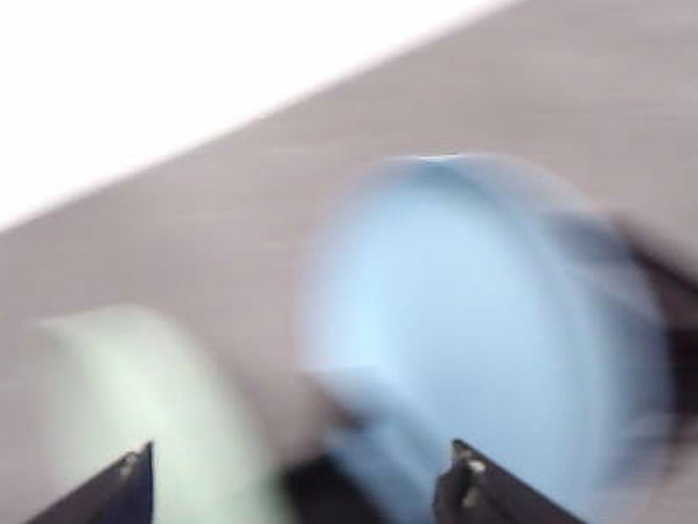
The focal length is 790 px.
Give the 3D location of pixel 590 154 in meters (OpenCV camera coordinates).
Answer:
(0.203, -0.090, 0.689)

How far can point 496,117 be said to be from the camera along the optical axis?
0.750 metres

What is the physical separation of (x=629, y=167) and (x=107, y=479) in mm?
623

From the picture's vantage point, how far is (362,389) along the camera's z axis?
46.5 centimetres

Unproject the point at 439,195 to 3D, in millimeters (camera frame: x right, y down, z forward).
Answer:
(46, -34, 414)

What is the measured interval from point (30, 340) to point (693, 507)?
47.0cm

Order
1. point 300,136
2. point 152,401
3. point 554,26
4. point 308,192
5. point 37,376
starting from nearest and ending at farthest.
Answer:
point 152,401 → point 37,376 → point 308,192 → point 300,136 → point 554,26

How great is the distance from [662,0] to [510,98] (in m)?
0.231

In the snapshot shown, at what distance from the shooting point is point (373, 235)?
446mm

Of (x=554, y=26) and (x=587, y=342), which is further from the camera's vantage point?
(x=554, y=26)

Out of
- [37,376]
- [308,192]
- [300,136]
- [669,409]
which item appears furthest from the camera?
[300,136]

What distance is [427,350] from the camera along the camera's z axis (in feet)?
1.433

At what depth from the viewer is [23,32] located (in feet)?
2.215

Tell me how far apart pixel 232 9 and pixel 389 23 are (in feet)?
0.642

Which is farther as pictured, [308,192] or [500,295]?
[308,192]

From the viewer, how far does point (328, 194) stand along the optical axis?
0.697 meters

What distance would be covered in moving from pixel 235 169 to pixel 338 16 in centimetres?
22.4

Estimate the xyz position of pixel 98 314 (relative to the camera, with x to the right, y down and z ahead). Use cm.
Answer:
(-19.9, 4.1, 61.6)

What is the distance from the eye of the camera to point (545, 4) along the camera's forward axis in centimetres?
89.7

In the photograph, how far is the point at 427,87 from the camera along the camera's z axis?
804 millimetres

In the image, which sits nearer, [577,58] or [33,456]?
[33,456]

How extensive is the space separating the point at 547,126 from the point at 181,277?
1.154 feet

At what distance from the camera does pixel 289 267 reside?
631mm
